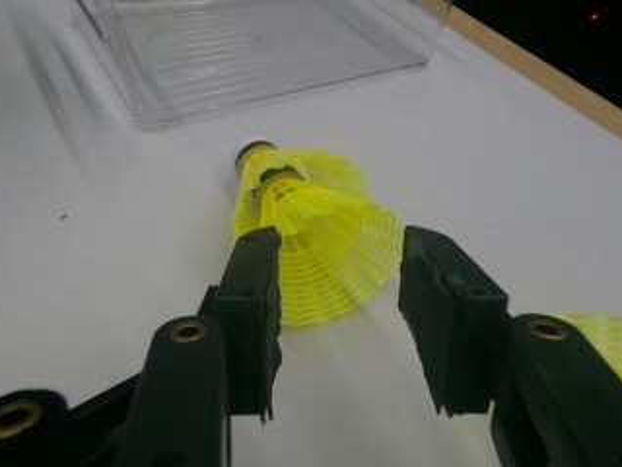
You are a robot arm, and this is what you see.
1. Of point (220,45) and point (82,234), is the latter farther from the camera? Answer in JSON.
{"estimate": false}
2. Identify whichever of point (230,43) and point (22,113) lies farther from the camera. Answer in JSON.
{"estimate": "point (230,43)"}
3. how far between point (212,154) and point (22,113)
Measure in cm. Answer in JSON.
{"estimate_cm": 11.5}
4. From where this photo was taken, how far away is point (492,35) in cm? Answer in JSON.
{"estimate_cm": 45.4}
